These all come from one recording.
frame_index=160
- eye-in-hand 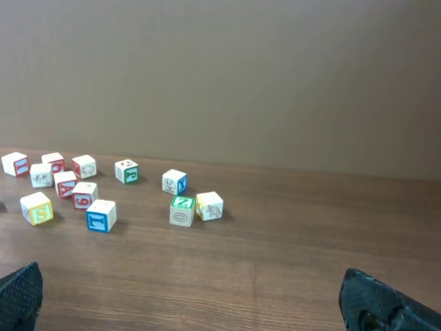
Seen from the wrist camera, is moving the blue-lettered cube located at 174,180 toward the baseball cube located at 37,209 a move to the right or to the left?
left
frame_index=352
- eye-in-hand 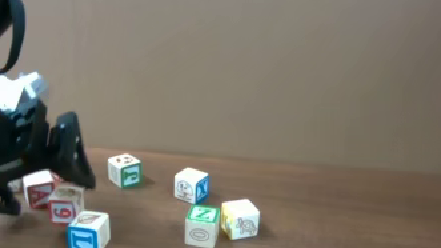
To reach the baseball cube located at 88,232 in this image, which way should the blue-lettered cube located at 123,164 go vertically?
down
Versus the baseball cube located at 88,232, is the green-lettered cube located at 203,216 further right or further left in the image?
right
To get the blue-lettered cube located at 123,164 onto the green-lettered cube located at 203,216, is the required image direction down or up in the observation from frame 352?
down
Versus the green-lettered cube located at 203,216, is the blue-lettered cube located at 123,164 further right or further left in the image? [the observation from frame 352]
left
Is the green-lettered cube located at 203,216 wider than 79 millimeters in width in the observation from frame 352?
no
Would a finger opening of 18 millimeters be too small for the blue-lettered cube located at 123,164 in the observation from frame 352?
yes
